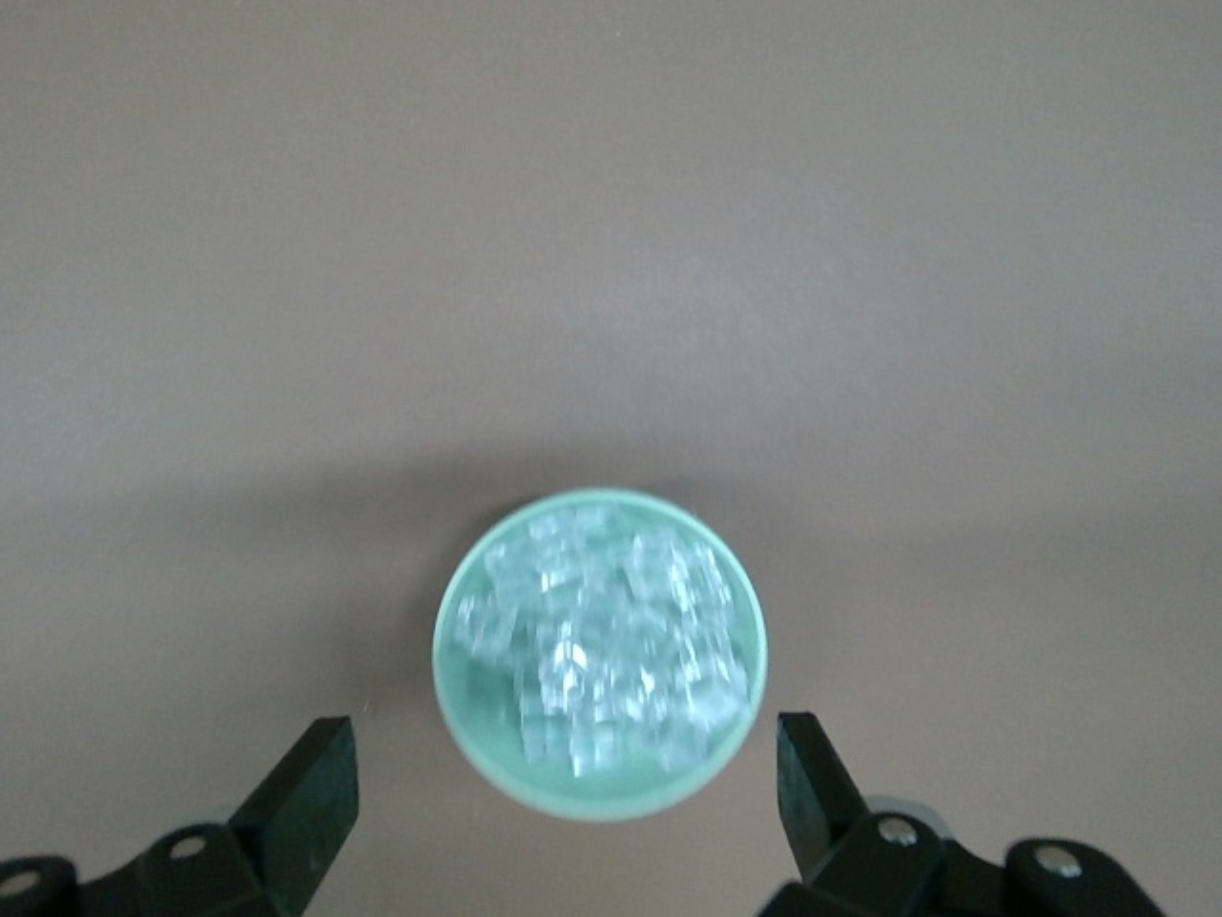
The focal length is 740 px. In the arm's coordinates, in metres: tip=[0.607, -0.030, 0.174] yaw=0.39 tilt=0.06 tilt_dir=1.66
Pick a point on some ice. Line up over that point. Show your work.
Ice: pixel (606, 644)
Where the gripper would land: (580, 584)
Gap right in the image ~ 0.011 m
Gap up in the image ~ -0.027 m
Image right, in the arm's axes = (cos(yaw), sin(yaw)) = (cos(0.39), sin(0.39)) = (0.925, 0.380)
Image up, in the arm's axes = (-sin(yaw), cos(yaw)) = (-0.380, 0.925)
Move = gap right * image right + gap up * image up = 0.011 * (0.925, 0.380) + (-0.027) * (-0.380, 0.925) = (0.020, -0.021) m
New position = tip + move = (0.607, -0.030) + (0.020, -0.021) = (0.627, -0.051) m
Distance to move = sqrt(0.020**2 + (-0.021)**2) = 0.029 m
Lined up before the move (within 0.02 m)? 0.029 >= 0.02, so no
